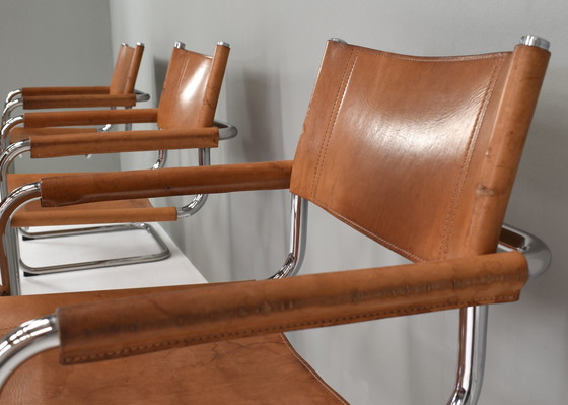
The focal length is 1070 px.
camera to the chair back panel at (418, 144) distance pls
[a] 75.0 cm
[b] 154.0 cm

b

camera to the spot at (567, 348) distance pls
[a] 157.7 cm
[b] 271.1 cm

a

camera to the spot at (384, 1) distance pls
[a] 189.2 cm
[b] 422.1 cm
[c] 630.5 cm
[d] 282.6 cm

a

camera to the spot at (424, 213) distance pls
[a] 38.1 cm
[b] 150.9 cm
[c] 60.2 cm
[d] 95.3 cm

b

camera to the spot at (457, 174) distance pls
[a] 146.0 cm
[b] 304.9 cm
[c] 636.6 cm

a

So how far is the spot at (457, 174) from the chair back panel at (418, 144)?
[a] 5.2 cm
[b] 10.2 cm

b

